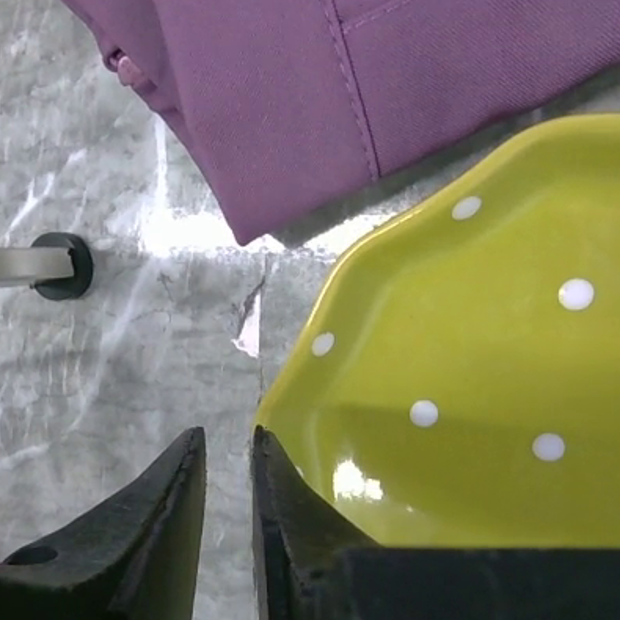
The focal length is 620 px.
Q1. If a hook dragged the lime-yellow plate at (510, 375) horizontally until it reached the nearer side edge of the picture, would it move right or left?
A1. Right

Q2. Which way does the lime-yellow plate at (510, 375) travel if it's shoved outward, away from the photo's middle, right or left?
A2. Right

